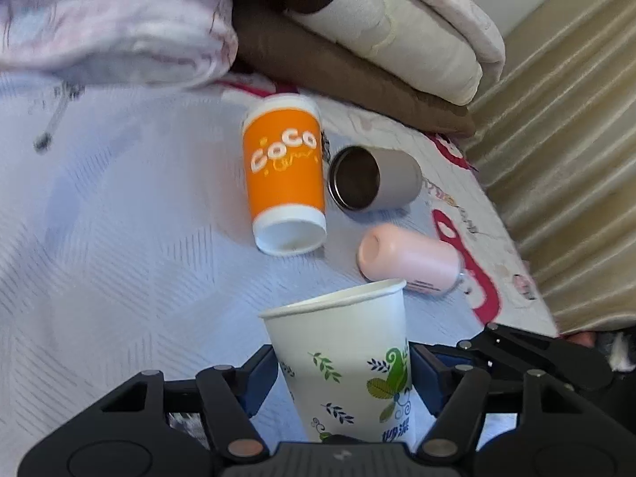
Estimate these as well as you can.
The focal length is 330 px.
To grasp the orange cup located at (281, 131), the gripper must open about 6.4 cm.
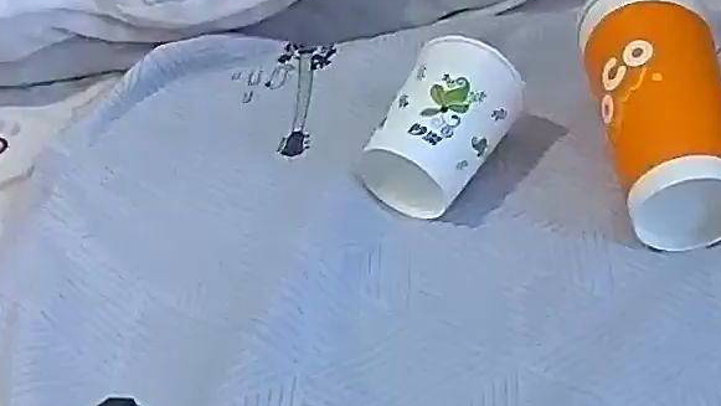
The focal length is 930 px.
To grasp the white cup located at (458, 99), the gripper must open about 5.5 cm.
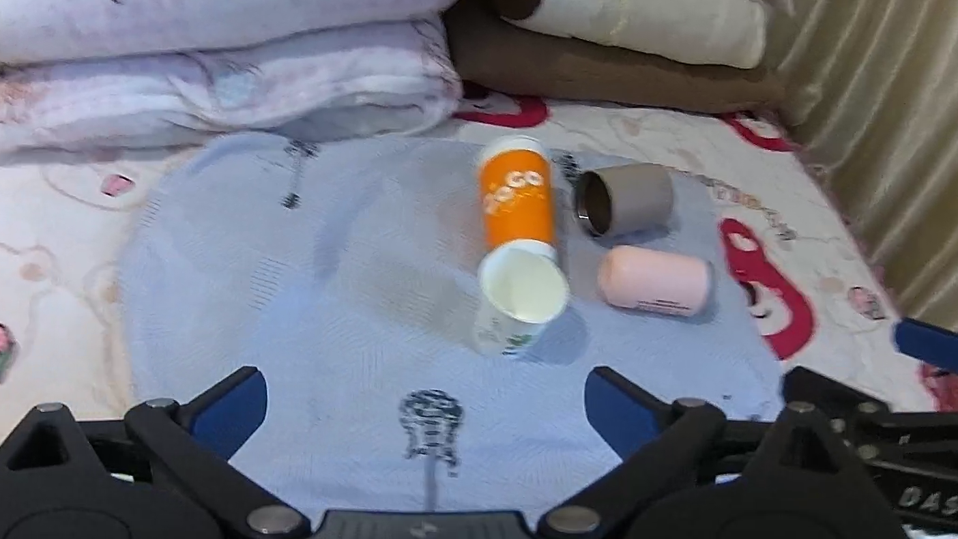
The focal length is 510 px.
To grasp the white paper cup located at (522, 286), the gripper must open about 6.6 cm.
